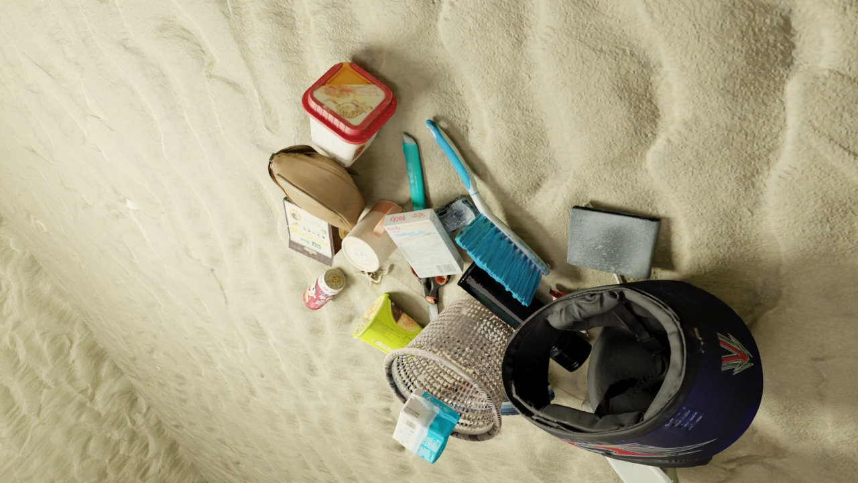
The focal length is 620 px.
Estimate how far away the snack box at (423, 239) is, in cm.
103.2
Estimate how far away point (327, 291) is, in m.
1.315
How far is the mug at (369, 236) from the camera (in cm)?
106.5
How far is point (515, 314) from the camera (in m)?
1.011
